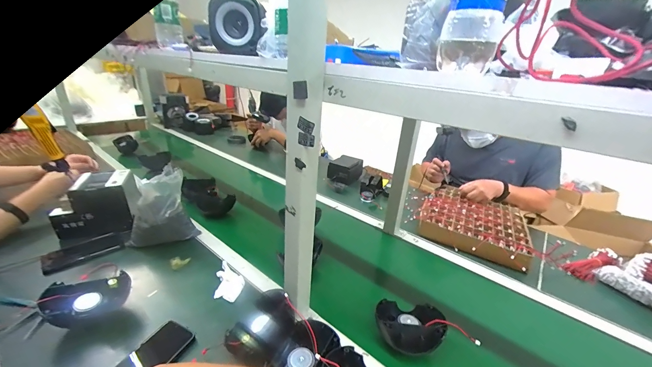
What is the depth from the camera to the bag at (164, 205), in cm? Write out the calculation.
Opposite edges: (169, 163), (169, 242)
Real size across the line of sight ≈ 21.7 cm
Size in the image = 242 - 163 = 79 px
Focal length ≈ 280 px
Depth = focal length · real size / size in the image = 280 · 21.7 / 79 = 76.9 cm
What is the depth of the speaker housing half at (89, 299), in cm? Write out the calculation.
Opposite edges: (37, 307), (131, 289)
Real size across the line of sight ≈ 18.8 cm
Size in the image = √((131 - 37)² + (307 - 289)²) = 96 px
Depth = focal length · real size / size in the image = 280 · 18.8 / 96 = 54.8 cm
